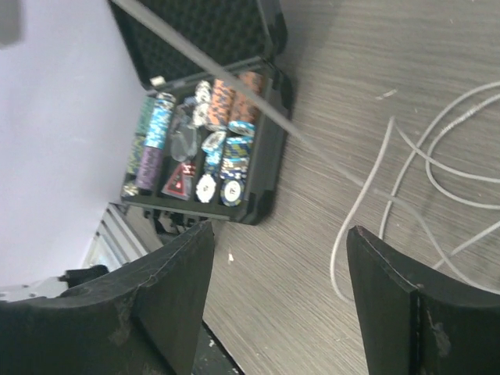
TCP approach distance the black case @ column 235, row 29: 389 mm
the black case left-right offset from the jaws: 65 mm left
